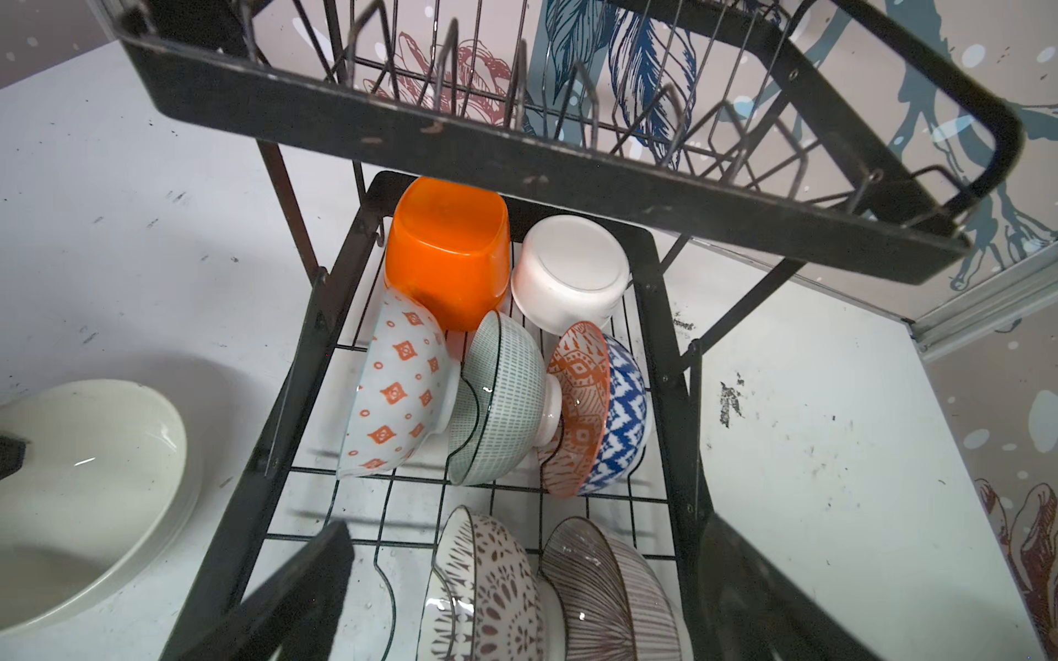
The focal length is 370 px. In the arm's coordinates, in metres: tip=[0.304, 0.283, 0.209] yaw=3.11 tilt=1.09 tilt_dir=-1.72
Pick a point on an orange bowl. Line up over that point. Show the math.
Orange bowl: at (449, 235)
Spot straight below the gripper: (479, 565)
Offset right in the picture ≈ -0.034 m
Offset up in the picture ≈ 0.199 m
Picture right, in the arm's axes = (cos(yaw), sin(yaw)) = (cos(3.11), sin(3.11)) = (-1.000, 0.032)
Picture up, in the arm's axes = (-sin(yaw), cos(yaw)) = (-0.032, -1.000)
Move = offset right · picture right + offset up · picture up = -0.034 · (-1.000, 0.032) + 0.199 · (-0.032, -1.000) = (0.028, -0.200) m
New position = tip + move = (0.304, 0.283) + (0.028, -0.200) = (0.332, 0.083) m
Length of the move = √(0.028² + (-0.200)²) = 0.202 m
Lined up before moving (within 0.02 m)? 0.202 ≥ 0.02, so no
